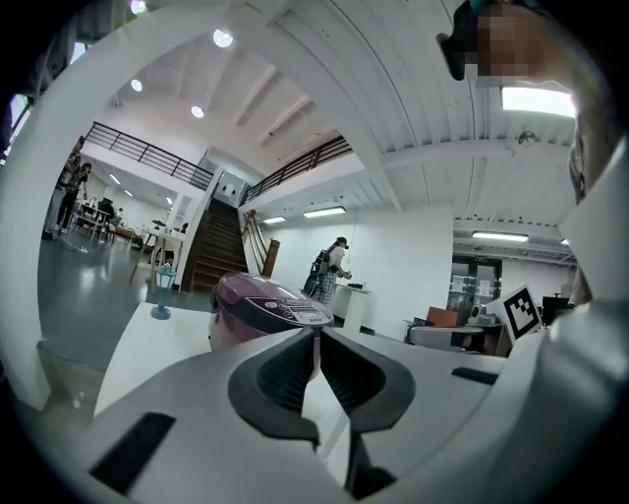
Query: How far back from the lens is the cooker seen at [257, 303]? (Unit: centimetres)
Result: 24.9
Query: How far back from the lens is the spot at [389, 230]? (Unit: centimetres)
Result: 273.3
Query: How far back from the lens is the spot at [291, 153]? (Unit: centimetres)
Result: 641.2
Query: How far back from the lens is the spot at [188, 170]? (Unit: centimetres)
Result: 454.6
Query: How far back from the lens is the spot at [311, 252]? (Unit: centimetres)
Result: 402.3
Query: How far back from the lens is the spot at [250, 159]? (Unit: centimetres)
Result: 604.2
